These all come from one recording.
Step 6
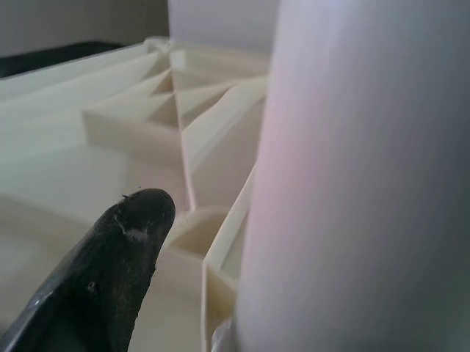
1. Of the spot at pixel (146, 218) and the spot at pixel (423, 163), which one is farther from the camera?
The spot at pixel (146, 218) is further.
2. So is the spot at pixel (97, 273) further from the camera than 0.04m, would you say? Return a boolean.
true
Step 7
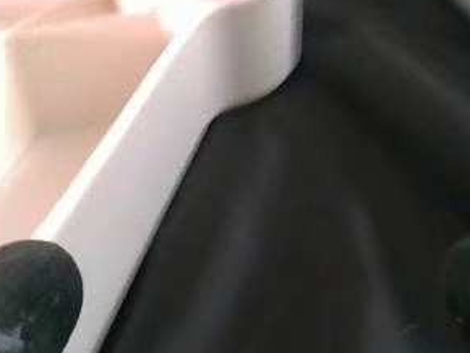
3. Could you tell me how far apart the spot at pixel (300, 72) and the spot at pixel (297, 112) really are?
Estimated: 0.026m.
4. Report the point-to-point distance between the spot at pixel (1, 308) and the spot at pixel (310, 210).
I get 0.107m.
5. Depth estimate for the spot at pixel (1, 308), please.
Roughly 0.075m from the viewpoint.
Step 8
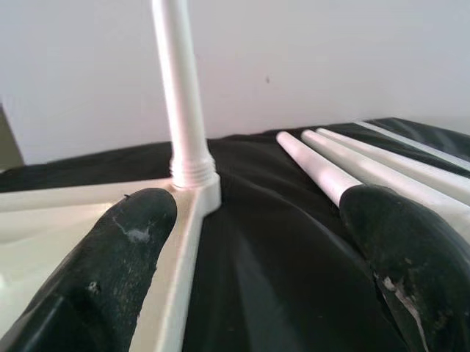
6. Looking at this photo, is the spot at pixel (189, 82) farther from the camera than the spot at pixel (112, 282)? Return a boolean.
true
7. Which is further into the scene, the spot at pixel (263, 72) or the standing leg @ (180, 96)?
That would be the spot at pixel (263, 72).
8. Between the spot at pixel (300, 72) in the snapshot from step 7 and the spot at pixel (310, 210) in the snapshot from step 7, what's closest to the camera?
The spot at pixel (310, 210) in the snapshot from step 7.
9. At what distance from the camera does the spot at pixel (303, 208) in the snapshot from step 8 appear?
0.311m from the camera.
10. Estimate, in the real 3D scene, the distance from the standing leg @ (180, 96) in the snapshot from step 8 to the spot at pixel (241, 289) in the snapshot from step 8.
roughly 0.205m
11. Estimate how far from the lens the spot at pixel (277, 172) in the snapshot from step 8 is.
I'd say 0.424m.
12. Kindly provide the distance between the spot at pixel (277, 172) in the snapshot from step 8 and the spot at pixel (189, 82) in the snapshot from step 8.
Straight line: 0.183m.
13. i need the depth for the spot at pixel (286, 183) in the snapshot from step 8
About 0.370m.
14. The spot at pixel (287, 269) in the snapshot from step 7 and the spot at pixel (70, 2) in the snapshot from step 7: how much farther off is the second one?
The spot at pixel (70, 2) in the snapshot from step 7 is farther by 0.070m.
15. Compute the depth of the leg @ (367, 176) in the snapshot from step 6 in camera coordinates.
Around 0.052m.
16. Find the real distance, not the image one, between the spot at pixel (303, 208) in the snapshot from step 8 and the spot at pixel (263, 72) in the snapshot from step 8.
Looks like 0.392m.
